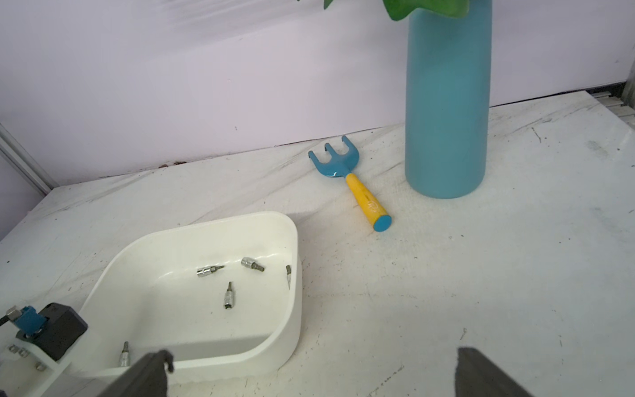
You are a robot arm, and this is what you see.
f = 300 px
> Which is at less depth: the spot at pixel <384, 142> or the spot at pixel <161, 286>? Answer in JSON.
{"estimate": "spot at pixel <161, 286>"}
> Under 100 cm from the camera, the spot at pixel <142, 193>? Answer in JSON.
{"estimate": true}
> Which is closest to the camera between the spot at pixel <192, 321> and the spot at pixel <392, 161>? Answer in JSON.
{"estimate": "spot at pixel <192, 321>"}
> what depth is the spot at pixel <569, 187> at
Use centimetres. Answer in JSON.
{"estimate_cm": 36.8}
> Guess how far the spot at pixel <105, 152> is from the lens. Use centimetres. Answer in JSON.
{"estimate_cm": 65.0}
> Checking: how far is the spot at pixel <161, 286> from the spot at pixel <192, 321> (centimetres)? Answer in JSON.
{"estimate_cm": 8.4}
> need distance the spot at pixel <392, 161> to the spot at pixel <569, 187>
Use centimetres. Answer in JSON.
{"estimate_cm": 21.7}
